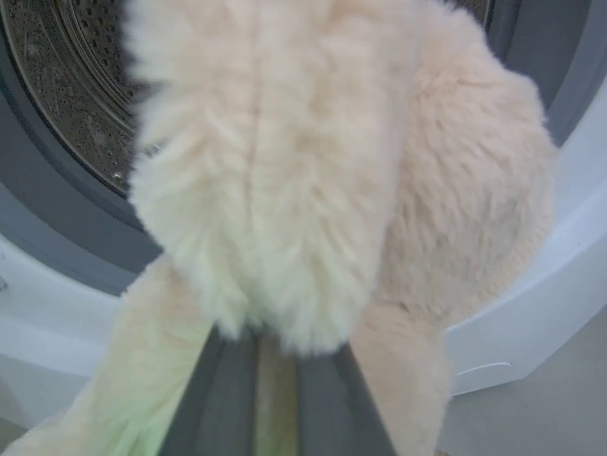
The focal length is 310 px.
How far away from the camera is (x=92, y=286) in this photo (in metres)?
0.194

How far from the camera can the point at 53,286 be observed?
0.618ft

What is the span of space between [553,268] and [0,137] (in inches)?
14.54

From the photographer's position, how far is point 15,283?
0.592ft

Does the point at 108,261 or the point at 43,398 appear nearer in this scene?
the point at 108,261

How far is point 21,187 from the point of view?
0.146 m

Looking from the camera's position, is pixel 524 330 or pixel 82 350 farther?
pixel 524 330

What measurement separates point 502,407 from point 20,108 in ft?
2.099

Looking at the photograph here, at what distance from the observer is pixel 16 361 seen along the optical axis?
0.212 m

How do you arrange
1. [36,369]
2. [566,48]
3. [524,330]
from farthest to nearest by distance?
[524,330] > [36,369] > [566,48]

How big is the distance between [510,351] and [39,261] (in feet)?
1.366

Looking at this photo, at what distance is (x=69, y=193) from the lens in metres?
0.178

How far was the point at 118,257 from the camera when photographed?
191 mm

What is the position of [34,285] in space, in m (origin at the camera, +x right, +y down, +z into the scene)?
(-0.171, 0.037, 0.184)

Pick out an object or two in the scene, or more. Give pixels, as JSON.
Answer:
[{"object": "steel drum", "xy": [64, 81]}]

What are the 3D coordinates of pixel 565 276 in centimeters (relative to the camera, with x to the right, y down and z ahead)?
(20.8, 3.8, 25.4)

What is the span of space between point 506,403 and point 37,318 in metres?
0.591

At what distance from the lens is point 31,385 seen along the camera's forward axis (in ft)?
0.765
